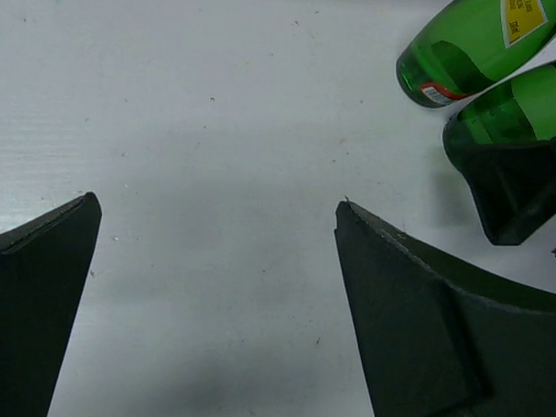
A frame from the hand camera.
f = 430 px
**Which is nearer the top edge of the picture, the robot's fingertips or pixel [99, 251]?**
The robot's fingertips.

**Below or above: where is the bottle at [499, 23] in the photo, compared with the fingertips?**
Above.

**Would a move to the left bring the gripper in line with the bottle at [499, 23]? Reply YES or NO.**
NO.

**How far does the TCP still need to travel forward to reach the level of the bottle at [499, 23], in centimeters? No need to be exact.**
About 16 cm.

